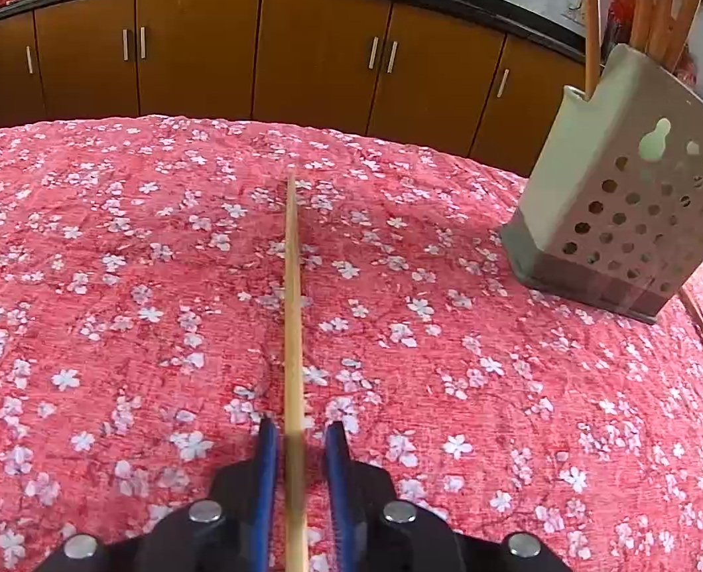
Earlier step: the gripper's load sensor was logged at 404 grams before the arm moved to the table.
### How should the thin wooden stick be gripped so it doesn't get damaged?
Close the jaws gently around the stick and avoid bending it, since it is thin and could snap.

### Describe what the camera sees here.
A table covered with a red cloth printed with pale flowers has a thin wooden stick lying on it, between the two jaws of a gripper. A light-coloured holder with round holes stands on the right with wooden sticks in it. Brown cabinets with metal handles are in the background.

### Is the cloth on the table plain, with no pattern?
No, the cloth has a pattern of small pale flowers.

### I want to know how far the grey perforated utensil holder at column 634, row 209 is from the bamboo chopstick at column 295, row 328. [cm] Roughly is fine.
18

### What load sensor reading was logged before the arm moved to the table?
404 grams

